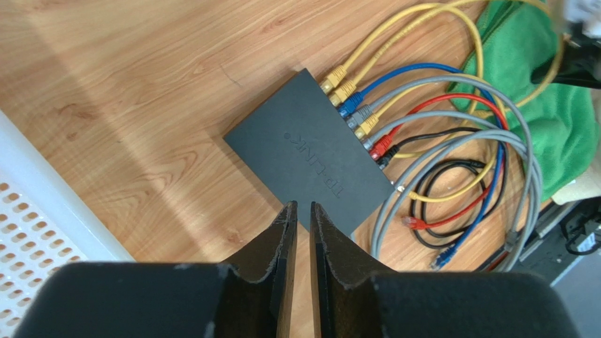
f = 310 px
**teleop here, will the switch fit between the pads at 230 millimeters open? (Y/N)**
Y

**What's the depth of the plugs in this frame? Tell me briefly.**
I'd say 312 millimeters.

